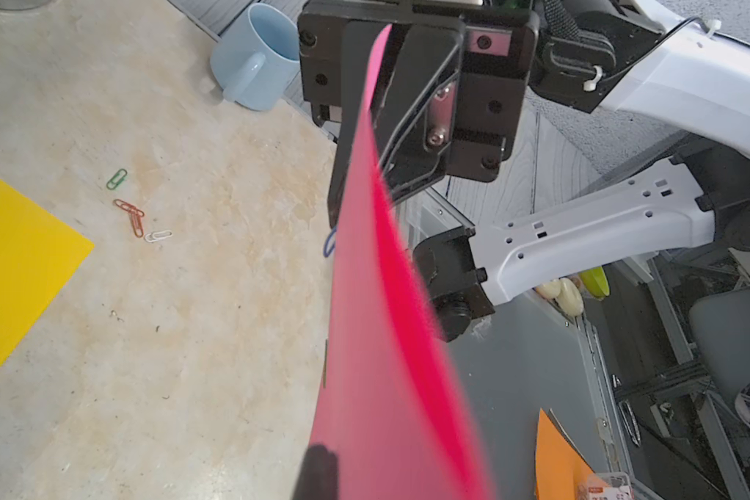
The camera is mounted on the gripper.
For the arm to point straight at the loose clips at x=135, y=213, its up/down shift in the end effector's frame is 13 centimeters down.
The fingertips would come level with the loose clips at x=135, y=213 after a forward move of 32 centimeters.
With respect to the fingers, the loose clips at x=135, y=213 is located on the left.
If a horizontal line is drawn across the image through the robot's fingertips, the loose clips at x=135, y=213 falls above it.
